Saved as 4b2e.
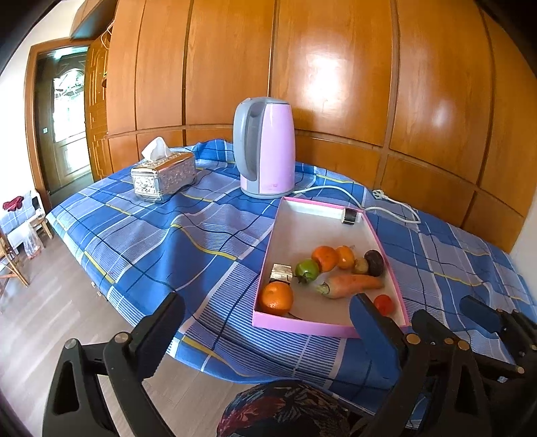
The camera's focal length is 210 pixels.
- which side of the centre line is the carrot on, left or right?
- right
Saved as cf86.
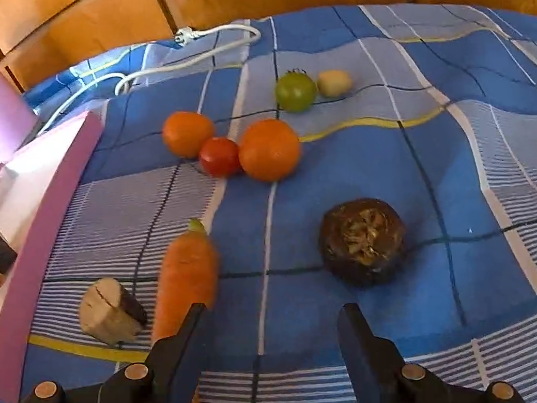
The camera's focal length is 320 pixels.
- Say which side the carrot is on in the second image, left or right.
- left
